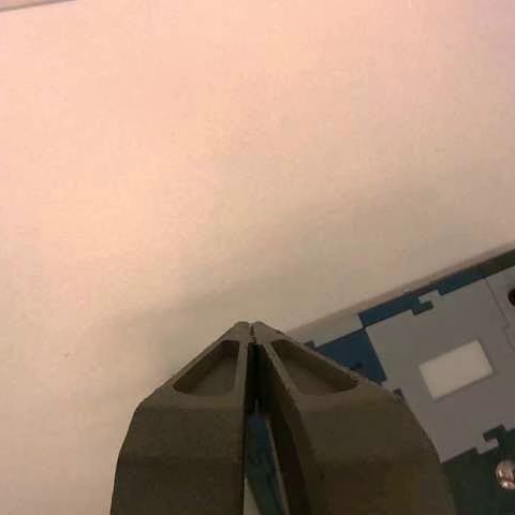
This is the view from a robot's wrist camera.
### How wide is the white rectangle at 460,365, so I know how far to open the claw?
1.0 inches

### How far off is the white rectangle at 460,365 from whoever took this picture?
12.7 inches

